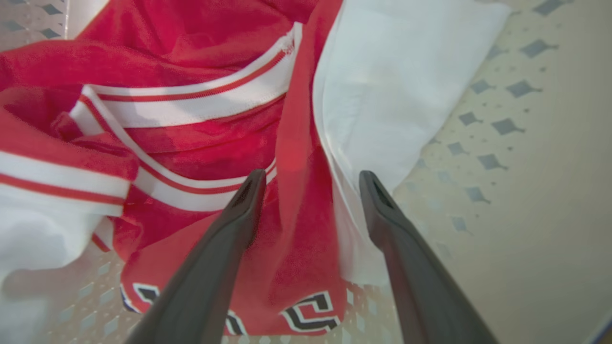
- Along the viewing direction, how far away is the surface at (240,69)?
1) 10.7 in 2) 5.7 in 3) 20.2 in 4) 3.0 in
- 2) 5.7 in
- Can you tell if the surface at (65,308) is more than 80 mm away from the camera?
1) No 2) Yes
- 2) Yes
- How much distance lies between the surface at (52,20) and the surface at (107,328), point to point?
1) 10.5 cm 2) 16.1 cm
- 2) 16.1 cm
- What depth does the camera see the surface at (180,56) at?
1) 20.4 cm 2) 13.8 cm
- 2) 13.8 cm
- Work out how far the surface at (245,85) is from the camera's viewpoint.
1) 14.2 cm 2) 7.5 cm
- 1) 14.2 cm
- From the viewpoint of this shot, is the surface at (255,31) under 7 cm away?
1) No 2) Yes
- 1) No
